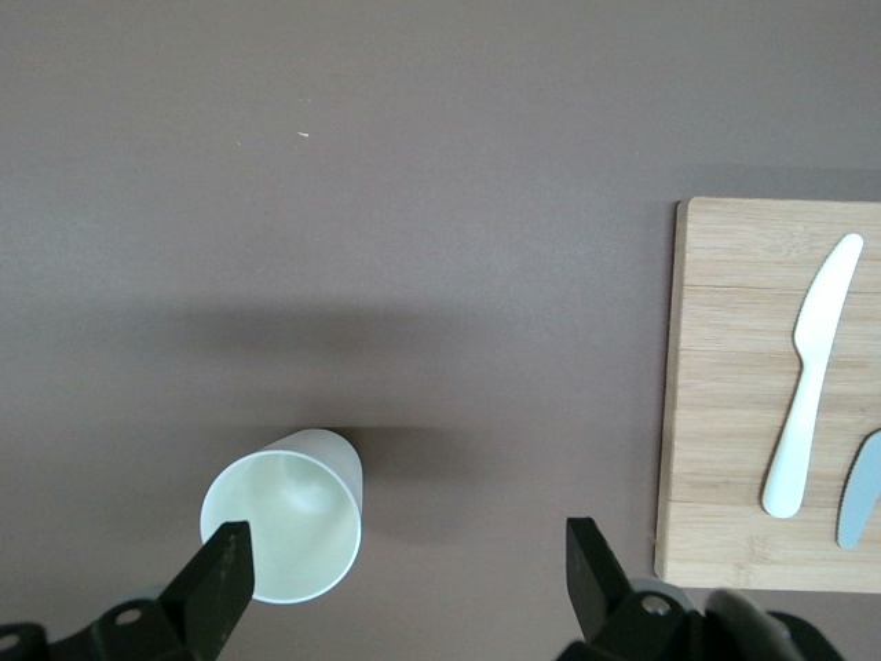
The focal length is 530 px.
* **the white knife near x=811, y=371 fingertip range:** 27.7 cm
* **gripper move toward the wooden cutting board near x=744, y=401:** right by 19.3 cm, up by 0.1 cm, forward by 15.3 cm
* **gap fingertips the grey knife near x=862, y=495:** 31.1 cm
